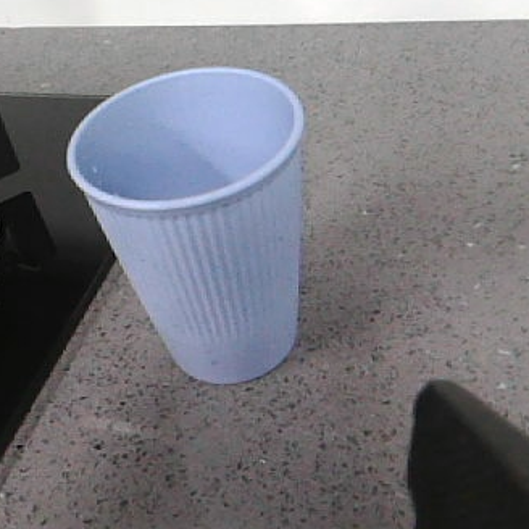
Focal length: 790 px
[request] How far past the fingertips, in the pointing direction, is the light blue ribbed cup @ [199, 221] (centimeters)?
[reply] 13.2
